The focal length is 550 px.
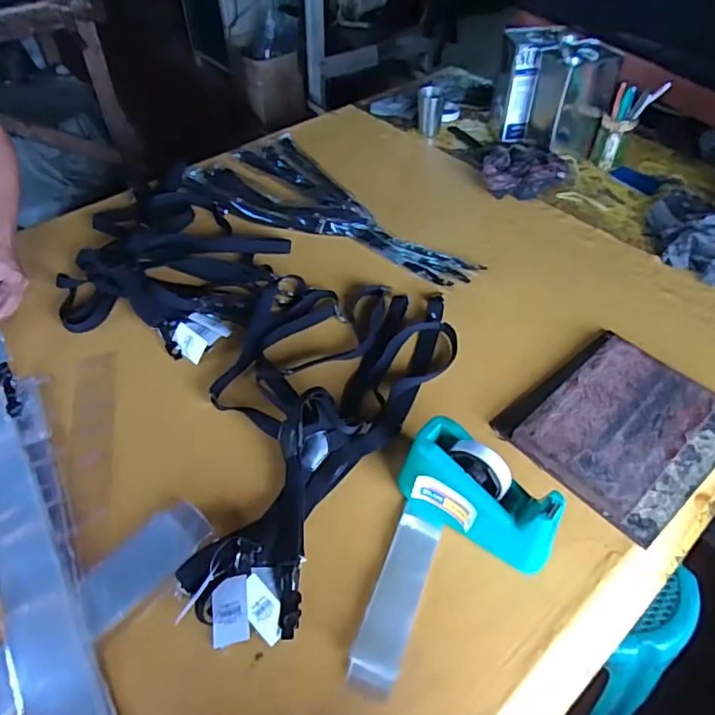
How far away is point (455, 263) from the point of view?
103.5 cm

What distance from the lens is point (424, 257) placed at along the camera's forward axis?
1048 mm

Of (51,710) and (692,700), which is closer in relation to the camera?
(51,710)

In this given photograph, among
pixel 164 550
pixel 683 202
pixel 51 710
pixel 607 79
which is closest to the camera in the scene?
pixel 51 710

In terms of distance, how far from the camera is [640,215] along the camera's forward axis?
1.13 metres

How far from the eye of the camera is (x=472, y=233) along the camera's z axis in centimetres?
109.2

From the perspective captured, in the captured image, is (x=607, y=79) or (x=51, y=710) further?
(x=607, y=79)

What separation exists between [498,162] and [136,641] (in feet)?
3.48

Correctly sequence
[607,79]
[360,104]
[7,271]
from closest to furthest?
1. [7,271]
2. [607,79]
3. [360,104]

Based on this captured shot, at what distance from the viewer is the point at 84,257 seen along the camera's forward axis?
950 mm

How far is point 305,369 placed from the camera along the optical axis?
2.841 feet

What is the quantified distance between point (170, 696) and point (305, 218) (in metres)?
0.83

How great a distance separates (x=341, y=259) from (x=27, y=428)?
591mm

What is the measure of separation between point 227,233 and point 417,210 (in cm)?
38.7

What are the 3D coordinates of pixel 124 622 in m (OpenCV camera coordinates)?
(-0.266, 0.303, 0.629)

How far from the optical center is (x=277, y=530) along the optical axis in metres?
0.68

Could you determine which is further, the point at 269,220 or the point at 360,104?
the point at 360,104

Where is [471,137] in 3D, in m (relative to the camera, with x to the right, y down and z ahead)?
(0.287, -0.551, 1.380)

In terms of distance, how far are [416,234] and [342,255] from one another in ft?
0.51

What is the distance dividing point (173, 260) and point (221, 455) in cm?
44.5

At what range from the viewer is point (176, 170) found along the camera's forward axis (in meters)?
1.23

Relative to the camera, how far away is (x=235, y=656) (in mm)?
605

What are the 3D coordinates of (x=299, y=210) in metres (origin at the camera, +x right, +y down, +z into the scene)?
(-0.117, -0.300, 1.121)
